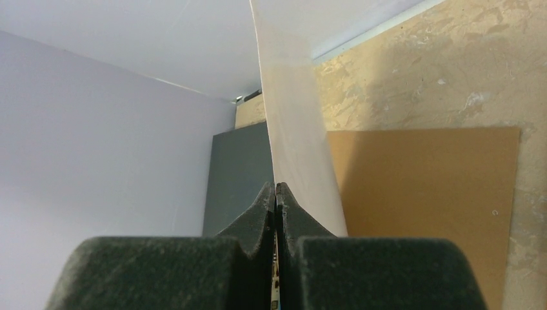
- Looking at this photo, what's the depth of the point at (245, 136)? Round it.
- 0.62 metres
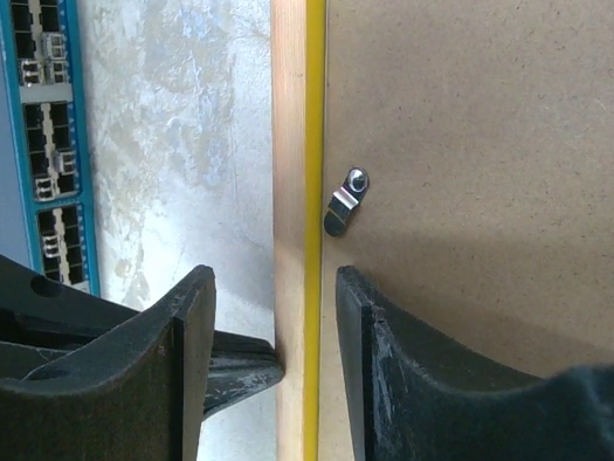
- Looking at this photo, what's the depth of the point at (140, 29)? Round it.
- 0.24 metres
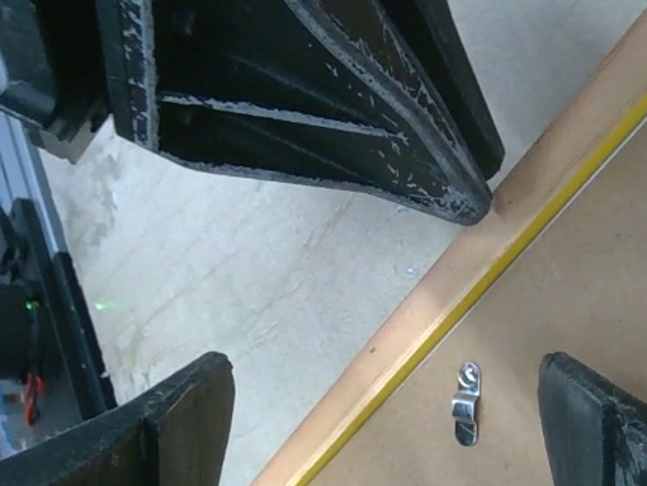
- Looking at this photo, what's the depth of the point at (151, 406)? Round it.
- 0.11 metres
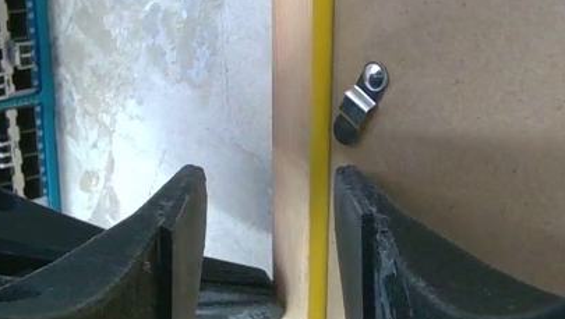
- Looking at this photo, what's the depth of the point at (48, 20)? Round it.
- 0.31 metres
